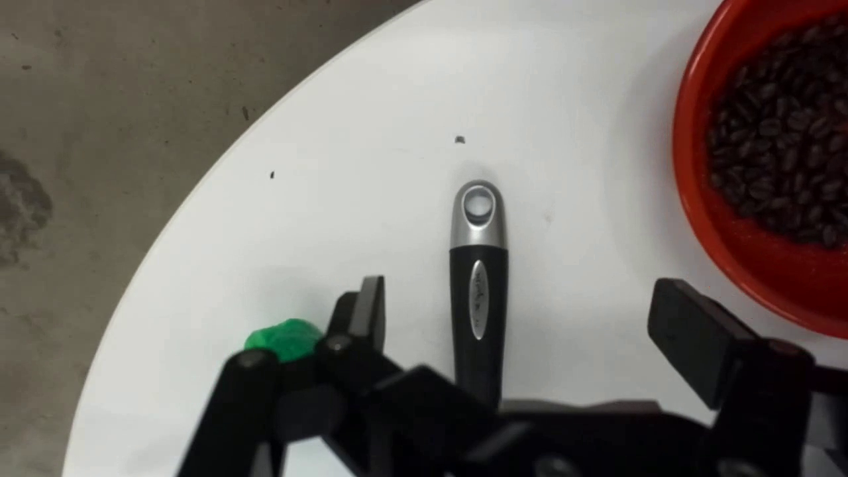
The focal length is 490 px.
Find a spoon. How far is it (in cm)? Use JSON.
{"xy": [477, 298], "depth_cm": 23.1}
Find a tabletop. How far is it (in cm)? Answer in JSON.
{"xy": [358, 165], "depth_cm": 25.6}
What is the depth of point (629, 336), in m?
0.251
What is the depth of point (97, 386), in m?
0.299
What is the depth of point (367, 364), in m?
0.108
